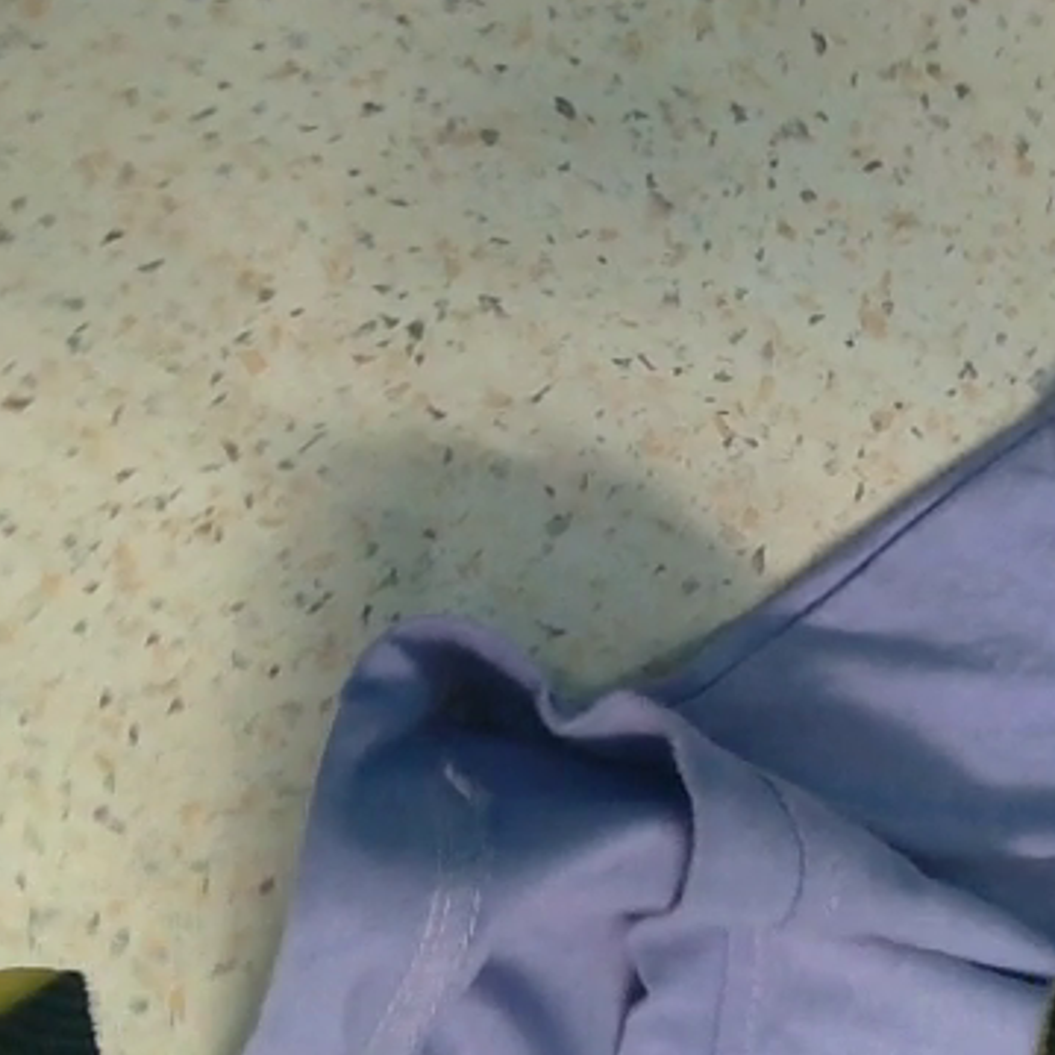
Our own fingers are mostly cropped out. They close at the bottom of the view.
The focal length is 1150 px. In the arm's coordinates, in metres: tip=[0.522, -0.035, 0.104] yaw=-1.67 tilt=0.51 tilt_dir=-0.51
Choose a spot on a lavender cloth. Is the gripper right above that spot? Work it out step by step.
Lavender cloth: at (689, 953)
Going straight down, the gripper lands at: (451, 852)
Offset right in the image ≈ 0.040 m
Offset up in the image ≈ -0.022 m
Image right, in the arm's axes = (cos(yaw), sin(yaw)) = (cos(-1.67), sin(-1.67)) = (-0.099, -0.995)
Image up, in the arm's axes = (-sin(yaw), cos(yaw)) = (0.995, -0.099)
Move = offset right × image right + offset up × image up = 0.040 × (-0.099, -0.995) + (-0.022) × (0.995, -0.099) = (-0.026, -0.038) m
Goal = tip + move = (0.522, -0.035) + (-0.026, -0.038) = (0.496, -0.073) m
Distance to move = √((-0.026)² + (-0.038)²) = 0.046 m
Lined up (within 0.02 m)? 0.046 ≥ 0.02, so no
